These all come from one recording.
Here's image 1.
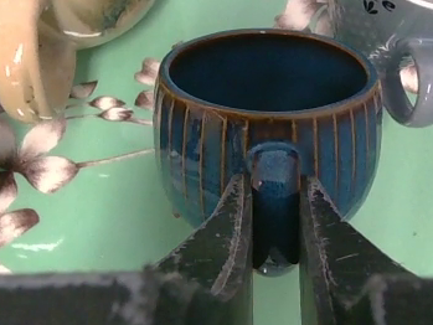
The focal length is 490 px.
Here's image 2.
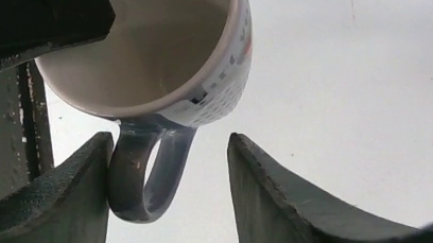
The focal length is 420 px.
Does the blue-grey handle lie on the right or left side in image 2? left
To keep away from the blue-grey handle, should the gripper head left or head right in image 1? left
